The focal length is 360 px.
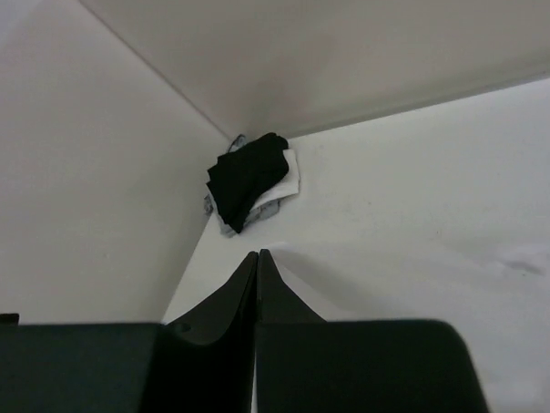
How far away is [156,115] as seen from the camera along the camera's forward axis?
918 millimetres

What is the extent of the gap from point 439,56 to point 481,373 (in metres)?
0.47

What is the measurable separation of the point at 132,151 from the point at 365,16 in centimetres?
59.9

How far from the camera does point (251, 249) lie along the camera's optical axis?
0.75 metres

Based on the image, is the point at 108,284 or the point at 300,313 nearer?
the point at 300,313

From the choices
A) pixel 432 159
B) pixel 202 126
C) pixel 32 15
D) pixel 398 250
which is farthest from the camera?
pixel 202 126

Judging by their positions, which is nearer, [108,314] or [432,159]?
[432,159]

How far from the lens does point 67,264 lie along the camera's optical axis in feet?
2.48

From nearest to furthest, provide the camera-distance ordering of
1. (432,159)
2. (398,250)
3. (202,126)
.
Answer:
(398,250)
(432,159)
(202,126)

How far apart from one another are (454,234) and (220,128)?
2.427ft

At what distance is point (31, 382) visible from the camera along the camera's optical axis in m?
0.03

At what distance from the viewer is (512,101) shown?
1.747 ft

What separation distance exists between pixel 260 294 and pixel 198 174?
0.94 metres

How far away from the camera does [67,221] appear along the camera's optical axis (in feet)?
2.49

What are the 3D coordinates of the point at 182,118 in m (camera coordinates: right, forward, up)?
(-0.253, 0.978, 0.239)

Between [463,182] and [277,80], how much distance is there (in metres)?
0.45

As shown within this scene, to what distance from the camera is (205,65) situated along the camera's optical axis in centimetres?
82.2

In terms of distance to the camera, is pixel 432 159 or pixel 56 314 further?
pixel 56 314

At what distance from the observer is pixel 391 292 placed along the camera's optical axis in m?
0.50

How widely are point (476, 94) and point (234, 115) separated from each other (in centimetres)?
58.2

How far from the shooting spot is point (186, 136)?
3.228 ft

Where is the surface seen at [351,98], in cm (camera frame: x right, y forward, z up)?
(15.9, 74.5, 22.2)

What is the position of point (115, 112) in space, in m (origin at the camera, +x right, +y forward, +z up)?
(-0.378, 0.840, 0.222)
